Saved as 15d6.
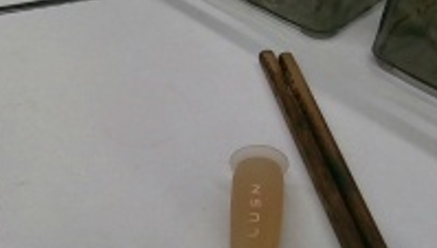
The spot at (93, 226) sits 166mm from the camera.
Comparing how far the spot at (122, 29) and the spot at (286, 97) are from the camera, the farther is the spot at (122, 29).
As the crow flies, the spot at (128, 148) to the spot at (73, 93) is 46mm.
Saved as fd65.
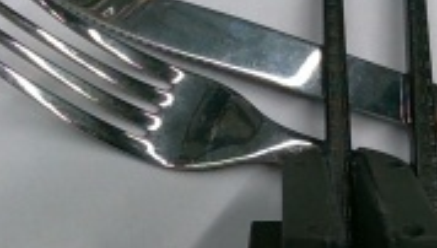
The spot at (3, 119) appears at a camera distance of 129mm.
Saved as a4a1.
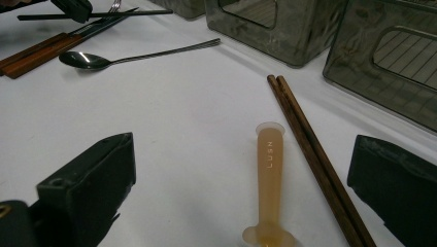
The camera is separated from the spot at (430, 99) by 152mm.
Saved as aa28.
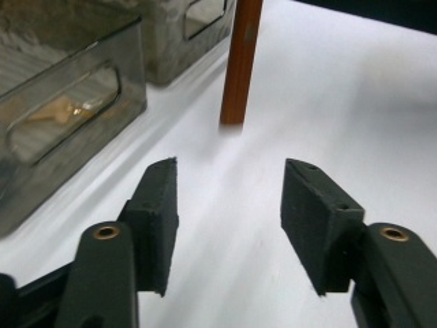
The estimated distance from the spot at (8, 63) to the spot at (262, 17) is 304mm.
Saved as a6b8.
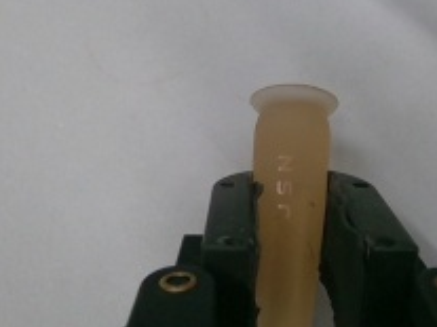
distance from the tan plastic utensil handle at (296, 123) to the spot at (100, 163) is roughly 68mm
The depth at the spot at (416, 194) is 121mm.
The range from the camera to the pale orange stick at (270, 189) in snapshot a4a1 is 134mm.
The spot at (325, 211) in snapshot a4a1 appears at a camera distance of 134mm.
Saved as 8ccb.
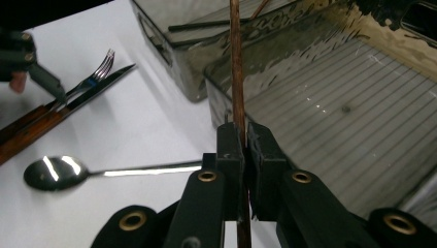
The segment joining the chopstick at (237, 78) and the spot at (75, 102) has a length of 249mm.
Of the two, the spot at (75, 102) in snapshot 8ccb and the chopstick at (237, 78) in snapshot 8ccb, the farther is the spot at (75, 102) in snapshot 8ccb.
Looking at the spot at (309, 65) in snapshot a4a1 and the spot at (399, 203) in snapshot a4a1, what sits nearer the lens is the spot at (399, 203) in snapshot a4a1.
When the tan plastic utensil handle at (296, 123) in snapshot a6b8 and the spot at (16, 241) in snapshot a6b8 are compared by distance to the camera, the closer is the tan plastic utensil handle at (296, 123) in snapshot a6b8.
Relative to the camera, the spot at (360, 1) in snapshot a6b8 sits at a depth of 143mm.
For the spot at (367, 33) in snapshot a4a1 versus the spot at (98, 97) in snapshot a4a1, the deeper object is the spot at (98, 97) in snapshot a4a1.
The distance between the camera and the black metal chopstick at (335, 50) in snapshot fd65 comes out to 128mm.
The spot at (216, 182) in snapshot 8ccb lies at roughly 65mm from the camera.
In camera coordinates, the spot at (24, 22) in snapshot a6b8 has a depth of 153mm.
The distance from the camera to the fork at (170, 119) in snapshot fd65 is 124mm.
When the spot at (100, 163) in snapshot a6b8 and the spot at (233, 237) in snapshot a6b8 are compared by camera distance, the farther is the spot at (100, 163) in snapshot a6b8.
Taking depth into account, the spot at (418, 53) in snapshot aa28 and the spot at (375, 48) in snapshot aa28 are 55mm apart.
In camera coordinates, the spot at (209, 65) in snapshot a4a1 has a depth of 244mm.
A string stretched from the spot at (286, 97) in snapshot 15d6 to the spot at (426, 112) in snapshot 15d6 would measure 57mm.
